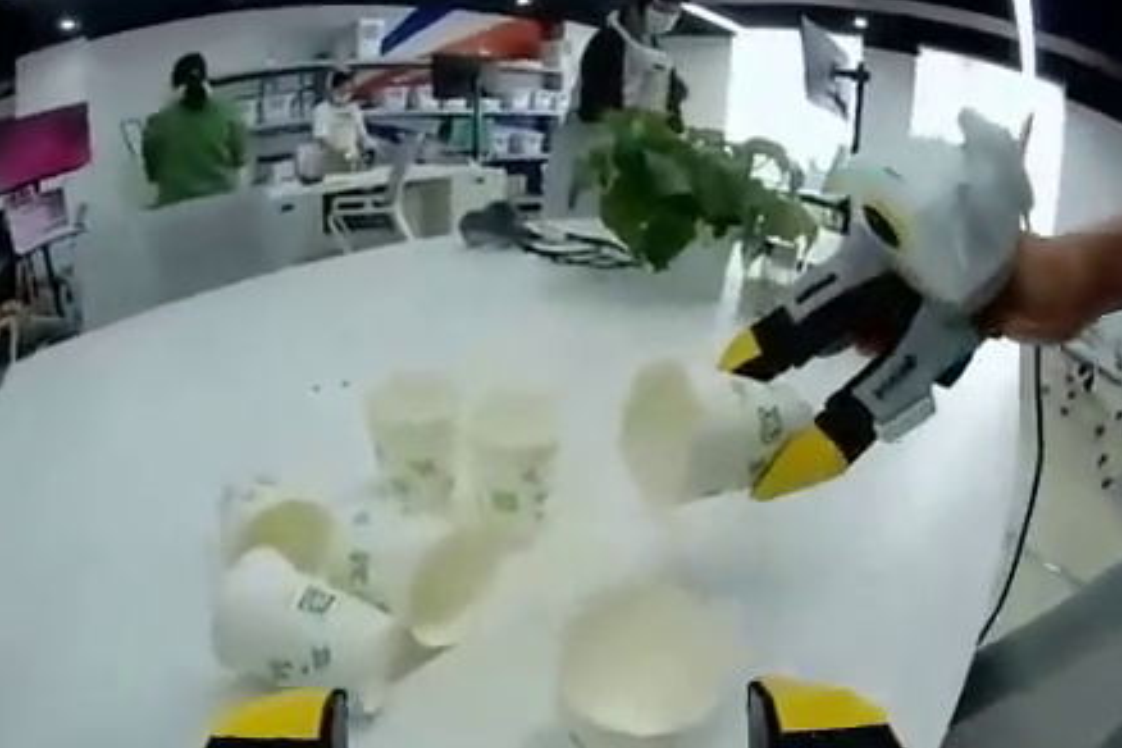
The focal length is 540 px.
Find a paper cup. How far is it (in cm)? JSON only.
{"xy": [700, 429], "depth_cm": 22.5}
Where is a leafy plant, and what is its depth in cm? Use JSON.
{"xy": [677, 185], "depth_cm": 67.8}
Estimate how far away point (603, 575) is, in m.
0.339
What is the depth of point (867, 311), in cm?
24.0
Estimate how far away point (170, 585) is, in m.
0.303
